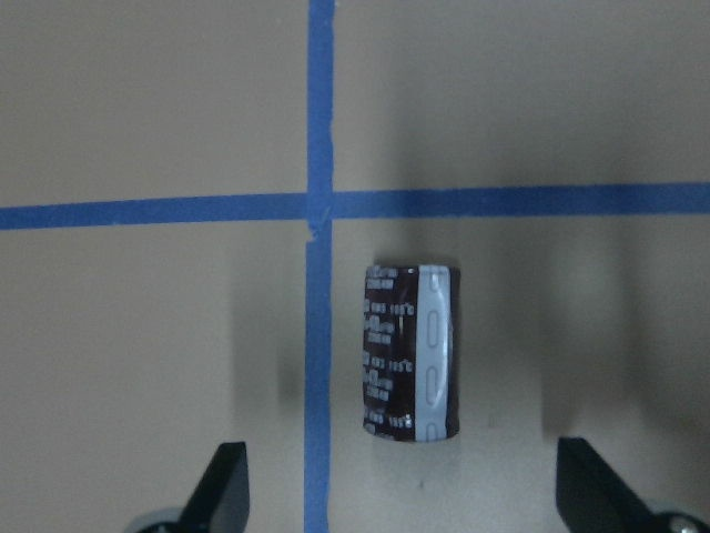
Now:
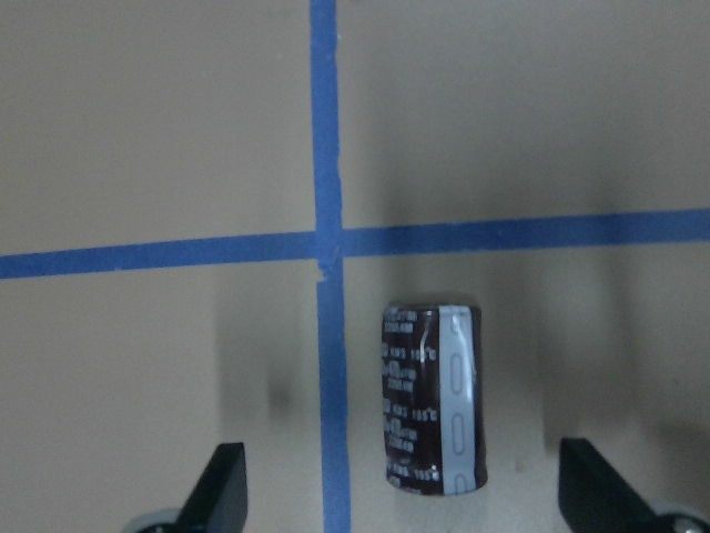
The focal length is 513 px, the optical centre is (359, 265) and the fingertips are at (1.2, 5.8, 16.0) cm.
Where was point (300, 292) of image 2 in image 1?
[289, 251]
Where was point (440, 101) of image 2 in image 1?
[433, 70]
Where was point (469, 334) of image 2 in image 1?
[447, 292]
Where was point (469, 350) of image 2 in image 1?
[447, 307]
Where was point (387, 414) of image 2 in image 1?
[366, 366]
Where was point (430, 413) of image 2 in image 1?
[406, 365]
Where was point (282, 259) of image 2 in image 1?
[273, 218]
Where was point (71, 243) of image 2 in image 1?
[72, 197]
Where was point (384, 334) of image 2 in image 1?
[367, 291]
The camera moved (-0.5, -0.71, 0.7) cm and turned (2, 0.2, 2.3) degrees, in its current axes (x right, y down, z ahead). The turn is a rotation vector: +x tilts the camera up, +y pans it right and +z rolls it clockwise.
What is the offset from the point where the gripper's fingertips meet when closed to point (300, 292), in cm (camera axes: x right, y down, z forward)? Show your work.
In image 1: (289, 251)
Lens distortion: small
Without the rotation = (289, 251) rotated by (-2, -0.2, -2.3) degrees = (287, 272)
Parallax in y = 272 − 292 = -20 px
Pixels from centre = 272 − 265 = 7 px
Depth = (focal length × move down − pixels from centre × move ahead) ÷ parallax = (513 × (-0.71) − 7 × 0.7) ÷ (-20) = (-364.23 − 4.9) ÷ (-20) = -369.13 ÷ (-20) = 18.5 cm
Right of the camera = (x − centre x) × depth ÷ focal length = (300 − 359) × 18.5 ÷ 513 = -2.1 cm
Down from the camera = (y − centre y) × depth ÷ focal length = (292 − 265) × 18.5 ÷ 513 = 1.0 cm
From the fingertips = (right, down, depth) − fingertips = (-2.1, 1.0, 18.5) − (1.2, 5.8, 16.0) = (-3.3, -4.8, 2.5) cm
Is that point where the fingertips would close? no
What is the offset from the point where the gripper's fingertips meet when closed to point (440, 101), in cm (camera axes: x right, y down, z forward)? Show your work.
In image 1: (433, 70)
Lens distortion: small
Without the rotation = (433, 70) rotated by (-2, -0.2, -2.3) degrees = (423, 88)
Parallax in x = 423 − 440 = -17 px
Pixels from centre = 423 − 359 = 64 px
Depth = (focal length × move right − pixels from centre × move ahead) ÷ parallax = (513 × (-0.5) − 64 × 0.7) ÷ (-17) = (-256.5 − 44.8) ÷ (-17) = -301.3 ÷ (-17) = 17.7 cm
Right of the camera = (x − centre x) × depth ÷ focal length = (440 − 359) × 17.7 ÷ 513 = 2.8 cm
Down from the camera = (y − centre y) × depth ÷ focal length = (101 − 265) × 17.7 ÷ 513 = -5.7 cm
From the fingertips = (right, down, depth) − fingertips = (2.8, -5.7, 17.7) − (1.2, 5.8, 16.0) = (1.6, -11.5, 1.7) cm
Is that point where the fingertips would close? no
